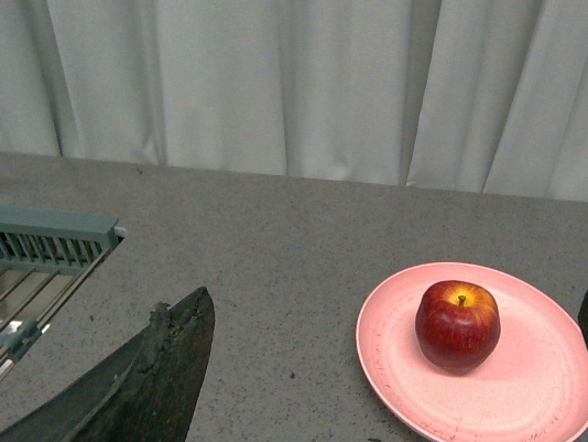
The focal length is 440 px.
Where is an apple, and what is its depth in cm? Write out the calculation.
Position in the image: (457, 324)
Edges: (458, 280), (458, 372)
Apparent size = 372 - 280 = 92 px
Actual size ≈ 8.2 cm
Distance from the camera = focal length × actual size / apparent size = 440 × 8.2 / 92 = 39.2 cm
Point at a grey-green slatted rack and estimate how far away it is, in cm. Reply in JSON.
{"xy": [50, 249], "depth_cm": 62.5}
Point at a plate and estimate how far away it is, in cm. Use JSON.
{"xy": [541, 392], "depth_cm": 40.0}
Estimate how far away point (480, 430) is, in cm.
36.9
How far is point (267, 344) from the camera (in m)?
0.441
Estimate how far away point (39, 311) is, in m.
0.555
